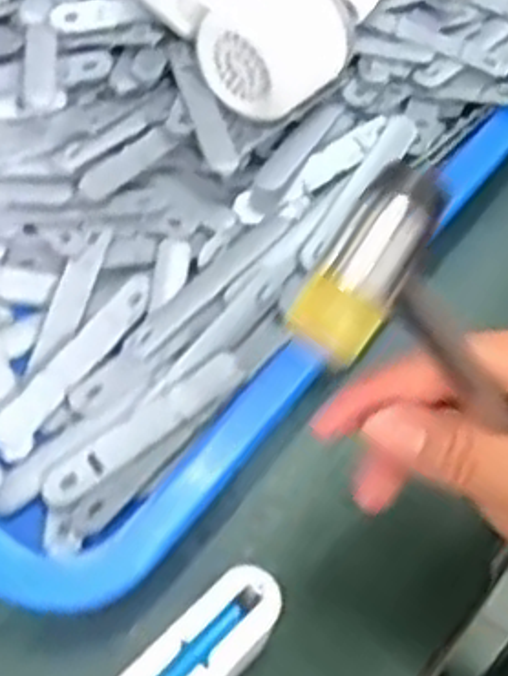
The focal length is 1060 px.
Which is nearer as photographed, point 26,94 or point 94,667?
point 94,667

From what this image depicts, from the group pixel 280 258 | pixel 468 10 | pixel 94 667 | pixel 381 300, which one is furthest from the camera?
pixel 468 10

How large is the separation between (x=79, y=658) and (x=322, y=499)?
11.3 centimetres

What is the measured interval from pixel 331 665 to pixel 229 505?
7.2 centimetres

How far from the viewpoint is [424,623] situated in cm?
43.6

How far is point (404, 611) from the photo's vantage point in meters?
0.436

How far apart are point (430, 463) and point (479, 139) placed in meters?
0.232

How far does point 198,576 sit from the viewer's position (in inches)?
16.77

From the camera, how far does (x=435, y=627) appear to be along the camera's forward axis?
17.19 inches

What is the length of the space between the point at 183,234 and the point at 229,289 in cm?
3.7

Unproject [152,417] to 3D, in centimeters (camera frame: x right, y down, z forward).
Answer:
(-4.1, 3.2, 43.4)

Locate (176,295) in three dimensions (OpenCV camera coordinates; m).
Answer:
(-0.035, -0.019, 0.472)

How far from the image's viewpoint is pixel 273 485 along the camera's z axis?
44.5 cm

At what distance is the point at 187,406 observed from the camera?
438 millimetres

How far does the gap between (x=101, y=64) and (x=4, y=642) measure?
0.271 meters

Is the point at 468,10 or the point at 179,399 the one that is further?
the point at 468,10

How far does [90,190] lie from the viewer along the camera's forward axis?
0.483 m

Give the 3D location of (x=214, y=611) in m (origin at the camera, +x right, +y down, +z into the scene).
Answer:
(-0.014, 0.094, 0.380)

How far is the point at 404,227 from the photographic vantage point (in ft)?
0.996

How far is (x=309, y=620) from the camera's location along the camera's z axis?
422 mm

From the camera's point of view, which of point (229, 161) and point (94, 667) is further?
point (229, 161)

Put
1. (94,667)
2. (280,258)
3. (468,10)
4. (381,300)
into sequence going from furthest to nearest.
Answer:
1. (468,10)
2. (280,258)
3. (94,667)
4. (381,300)

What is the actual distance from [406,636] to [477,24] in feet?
1.053
